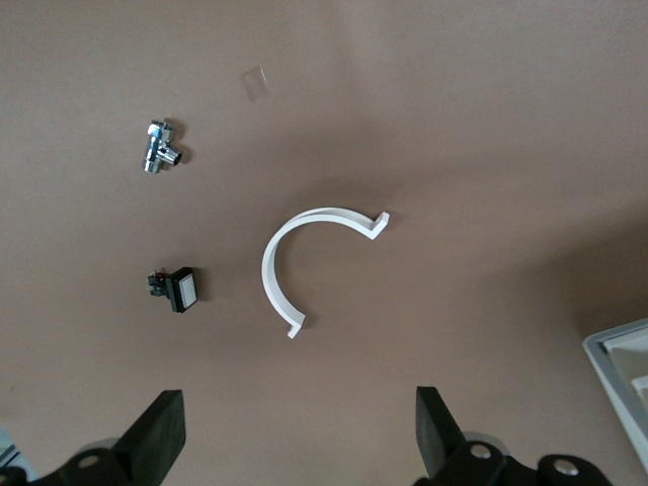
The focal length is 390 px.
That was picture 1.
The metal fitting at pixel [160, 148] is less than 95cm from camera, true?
yes
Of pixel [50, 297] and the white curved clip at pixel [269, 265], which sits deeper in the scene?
pixel [50, 297]
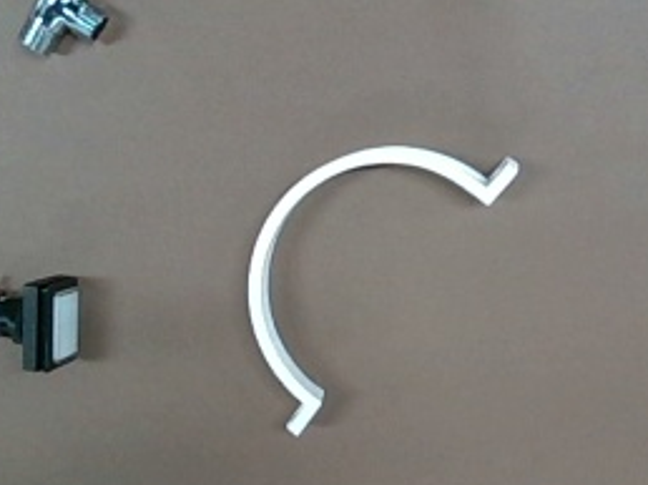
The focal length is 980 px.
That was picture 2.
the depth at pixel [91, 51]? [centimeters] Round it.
56cm
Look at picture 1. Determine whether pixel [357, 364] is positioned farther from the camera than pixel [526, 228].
yes
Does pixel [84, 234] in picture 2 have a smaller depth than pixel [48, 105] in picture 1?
no
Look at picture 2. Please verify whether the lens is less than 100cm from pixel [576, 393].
yes
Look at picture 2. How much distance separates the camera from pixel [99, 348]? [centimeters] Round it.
58cm
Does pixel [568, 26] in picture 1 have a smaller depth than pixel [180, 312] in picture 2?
yes
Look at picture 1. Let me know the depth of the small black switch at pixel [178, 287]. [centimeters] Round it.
48cm
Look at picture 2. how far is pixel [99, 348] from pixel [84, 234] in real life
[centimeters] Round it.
7cm
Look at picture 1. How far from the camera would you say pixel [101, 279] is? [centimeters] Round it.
54cm
